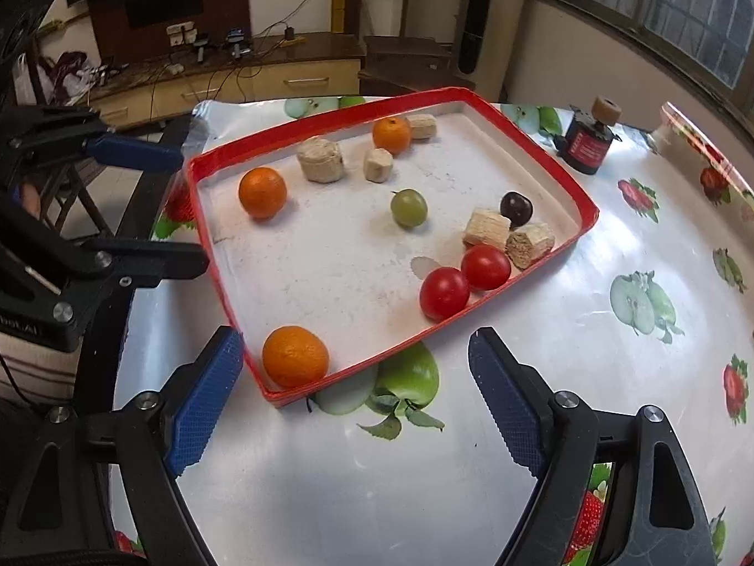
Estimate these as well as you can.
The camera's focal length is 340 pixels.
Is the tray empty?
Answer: No, there are several items in the tray.
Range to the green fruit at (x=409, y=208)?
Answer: 0.239 metres
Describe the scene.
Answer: A shallow white tray with a red rim sits on a shiny tablecloth printed with fruit, holding small orange, red, green, dark and pale pieces that look like food. A small dark bottle stands beyond the tray, and black gripper parts with blue pads reach in from the left and bottom. Behind the table there is a wooden cabinet with cables on top, and a window at the upper right.
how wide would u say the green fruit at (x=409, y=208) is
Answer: 0.026 metres
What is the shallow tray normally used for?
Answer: It is normally used for holding or carrying small items together.
